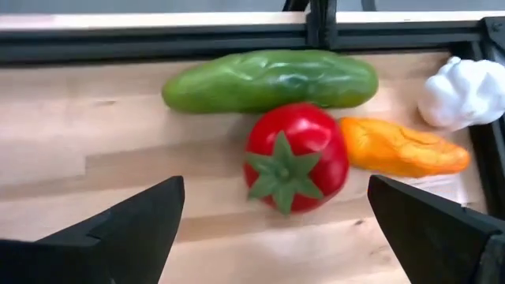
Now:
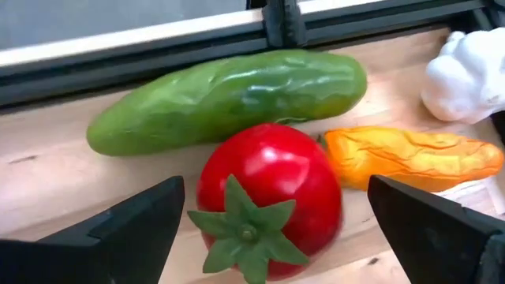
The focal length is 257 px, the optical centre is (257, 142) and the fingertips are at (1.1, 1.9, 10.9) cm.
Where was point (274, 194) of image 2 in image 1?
[307, 149]
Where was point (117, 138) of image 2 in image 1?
[188, 96]
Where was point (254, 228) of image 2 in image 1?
[289, 170]
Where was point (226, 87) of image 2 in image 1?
[275, 72]
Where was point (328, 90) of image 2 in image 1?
[348, 86]
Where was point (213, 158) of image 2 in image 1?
[262, 120]
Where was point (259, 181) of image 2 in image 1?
[297, 139]
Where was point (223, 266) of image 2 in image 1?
[263, 194]
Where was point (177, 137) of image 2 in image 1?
[233, 103]
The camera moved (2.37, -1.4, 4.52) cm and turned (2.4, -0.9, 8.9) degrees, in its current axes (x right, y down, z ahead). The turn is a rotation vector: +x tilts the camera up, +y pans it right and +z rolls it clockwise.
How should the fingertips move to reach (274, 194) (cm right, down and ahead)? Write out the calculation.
In image 1: (307, 149)
Lens distortion: small
Corrected for the turn = (307, 149) rotated by (-2.4, 0.9, -8.9) degrees = (313, 152)
Disparity in y = 152 - 194 = -42 px
Pixels from centre = 152 - 142 = 10 px
Depth = (focal length · move down - pixels from centre · move ahead) / disparity = (257 · (-1.4) - 10 · 4.52) / (-42) = (-359.8 - 45.2) / (-42) = -405 / (-42) = 9.6 cm
Right of the camera = (x - centre x) · depth / focal length = (274 - 257) · 9.6 / 257 = 0.6 cm
Down from the camera = (y - centre y) · depth / focal length = (194 - 142) · 9.6 / 257 = 1.9 cm
Offset = (right, down, depth) - fingertips = (0.6, 1.9, 9.6) - (1.1, 1.9, 10.9) = (-0.5, 0.0, -1.3) cm
Between the fingers? yes
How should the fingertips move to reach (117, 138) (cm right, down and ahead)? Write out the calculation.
In image 1: (188, 96)
Lens distortion: small
Corrected for the turn = (188, 96) rotated by (-2.4, 0.9, -8.9) degrees = (187, 118)
Disparity in x = 187 - 117 = 70 px
Pixels from centre = 187 - 257 = -70 px
Depth = (focal length · move right - pixels from centre · move ahead) / disparity = (257 · 2.37 - (-70) · 4.52) / 70 = (609.09 - (-316.4)) / 70 = 925.49 / 70 = 13.2 cm
Right of the camera = (x - centre x) · depth / focal length = (117 - 257) · 13.2 / 257 = -7.2 cm
Down from the camera = (y - centre y) · depth / focal length = (138 - 142) · 13.2 / 257 = -0.2 cm
Offset = (right, down, depth) - fingertips = (-7.2, -0.2, 13.2) - (1.1, 1.9, 10.9) = (-8.3, -2.1, 2.3) cm
Between the fingers? no
